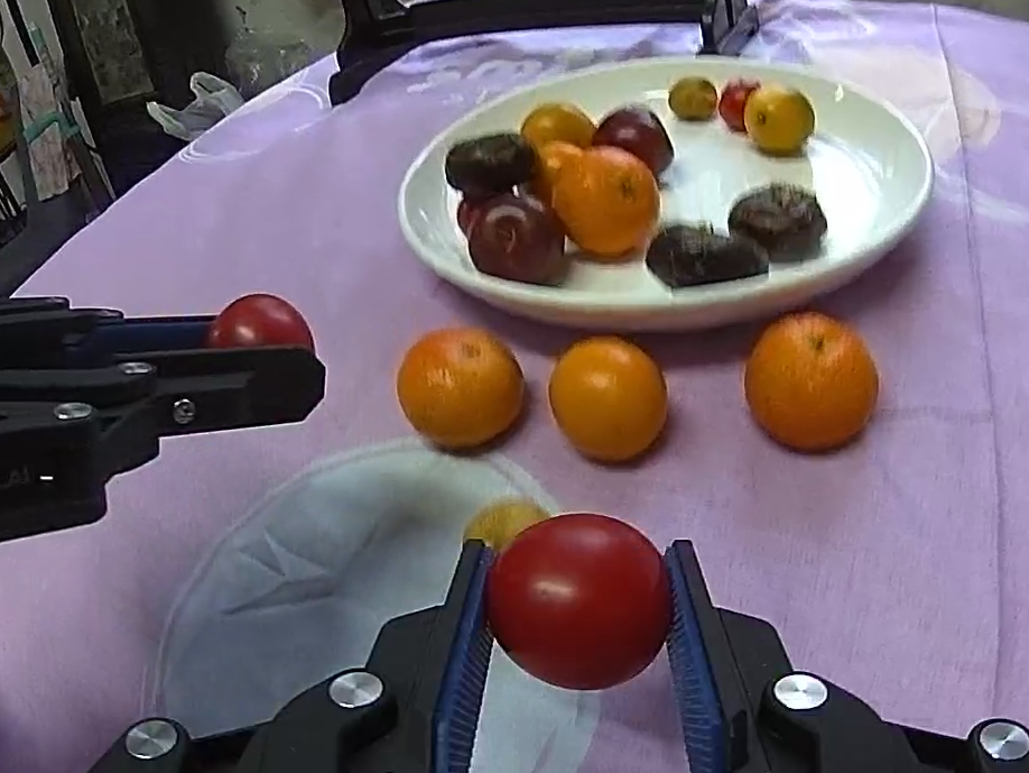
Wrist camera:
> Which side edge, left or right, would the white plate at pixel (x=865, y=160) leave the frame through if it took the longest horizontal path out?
Left.
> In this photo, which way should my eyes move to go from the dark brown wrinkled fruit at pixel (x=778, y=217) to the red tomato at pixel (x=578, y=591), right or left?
Left.
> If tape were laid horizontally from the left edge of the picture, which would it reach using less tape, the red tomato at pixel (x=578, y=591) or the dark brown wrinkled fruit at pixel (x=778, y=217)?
The red tomato.
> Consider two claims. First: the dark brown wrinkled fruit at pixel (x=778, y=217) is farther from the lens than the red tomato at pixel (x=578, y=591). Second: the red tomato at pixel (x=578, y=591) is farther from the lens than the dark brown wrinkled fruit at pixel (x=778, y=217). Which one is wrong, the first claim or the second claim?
The second claim.
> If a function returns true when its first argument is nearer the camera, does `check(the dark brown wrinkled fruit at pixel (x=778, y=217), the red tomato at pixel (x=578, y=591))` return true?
No.
